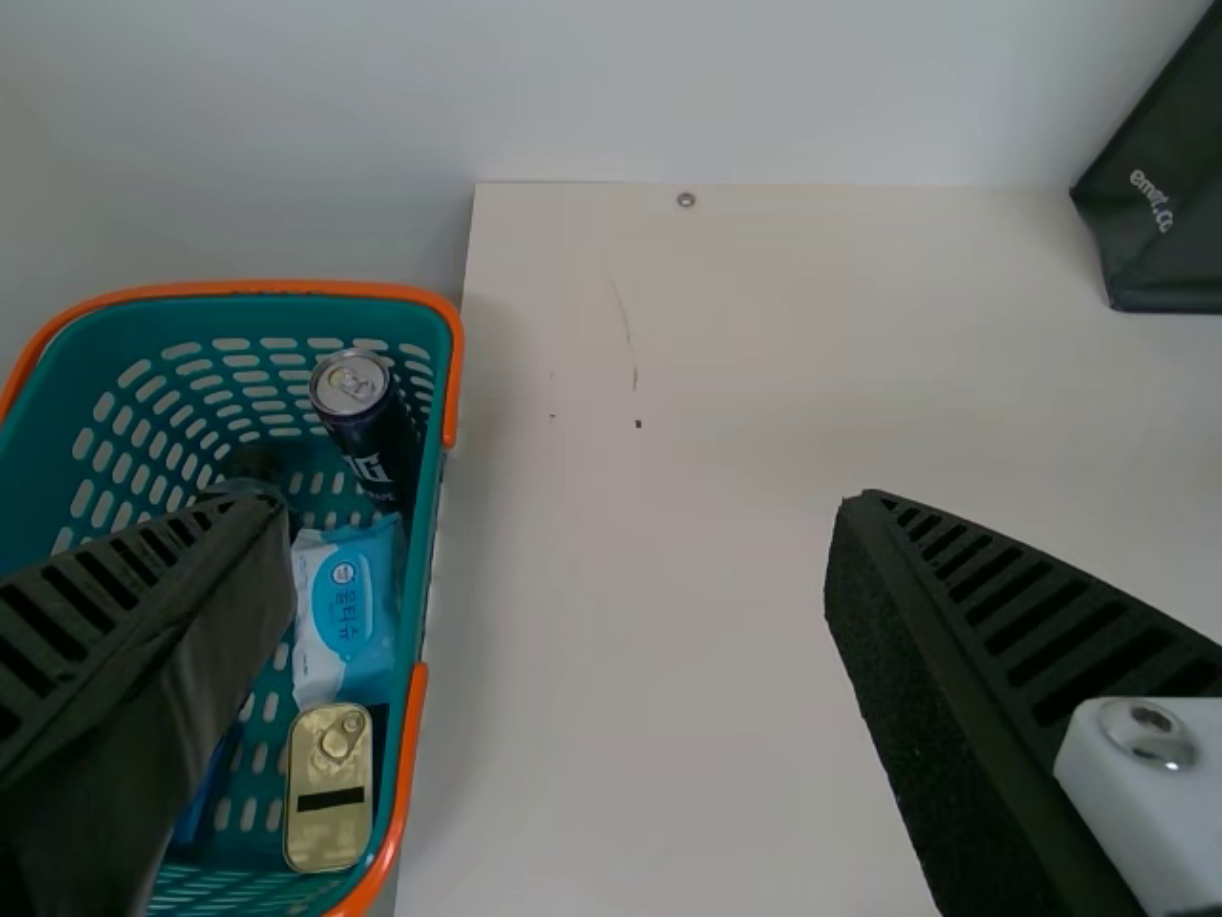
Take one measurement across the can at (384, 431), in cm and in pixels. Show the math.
Real size ≈ 5.4 cm
Endpoints: (341, 453), (411, 418)
Size in pixels = √((411 − 341)² + (453 − 418)²) = 78 px
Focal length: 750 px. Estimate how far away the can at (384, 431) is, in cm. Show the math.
Distance = focal length × real size ÷ size in pixels = 750 × 5.4 ÷ 78 = 51.9 cm
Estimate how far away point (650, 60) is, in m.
0.511
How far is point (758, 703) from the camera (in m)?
0.420
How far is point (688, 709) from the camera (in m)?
0.419
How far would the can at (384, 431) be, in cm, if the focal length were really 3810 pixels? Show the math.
Distance = focal length × real size ÷ size in pixels = 3810 × 5.4 ÷ 78 = 263.8 cm
